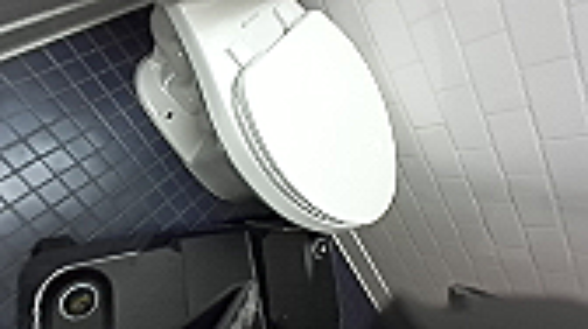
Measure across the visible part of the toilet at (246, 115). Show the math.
True size ≈ 62.6 cm
Edge pixels: (148, 115), (386, 115)
Size in pixels = 386 − 148 = 238 px
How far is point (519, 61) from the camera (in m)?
0.555
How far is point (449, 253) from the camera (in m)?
0.955
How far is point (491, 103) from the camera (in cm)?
62.3
